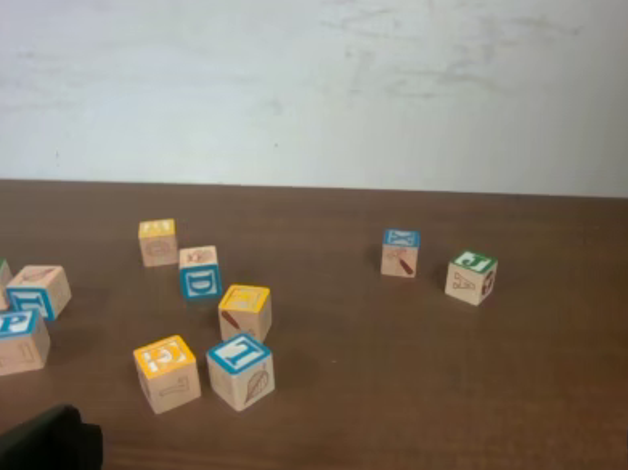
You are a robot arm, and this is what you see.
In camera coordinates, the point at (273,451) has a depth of 0.302m.
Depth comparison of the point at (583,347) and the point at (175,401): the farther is the point at (583,347).
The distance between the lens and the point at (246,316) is 0.373m.
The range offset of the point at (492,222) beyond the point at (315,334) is 0.177m.
